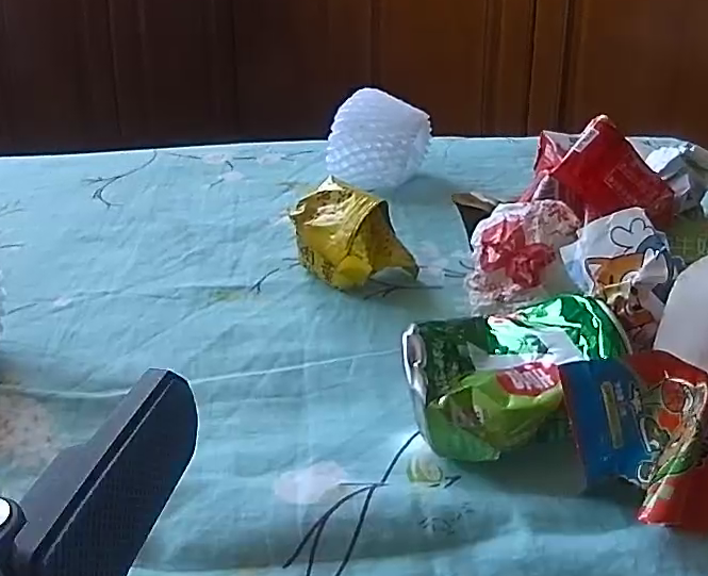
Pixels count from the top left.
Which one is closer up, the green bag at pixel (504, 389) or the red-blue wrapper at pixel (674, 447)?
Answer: red-blue wrapper
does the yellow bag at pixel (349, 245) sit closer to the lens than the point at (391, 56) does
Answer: Yes.
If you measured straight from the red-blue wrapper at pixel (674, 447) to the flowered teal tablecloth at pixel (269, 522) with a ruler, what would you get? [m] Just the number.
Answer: 0.153
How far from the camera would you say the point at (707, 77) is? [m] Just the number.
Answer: 0.863
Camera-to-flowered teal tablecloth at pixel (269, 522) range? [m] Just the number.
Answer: 0.249
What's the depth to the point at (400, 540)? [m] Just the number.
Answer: 0.238
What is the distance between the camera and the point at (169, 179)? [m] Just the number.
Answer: 0.525
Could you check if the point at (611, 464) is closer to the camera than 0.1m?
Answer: No.
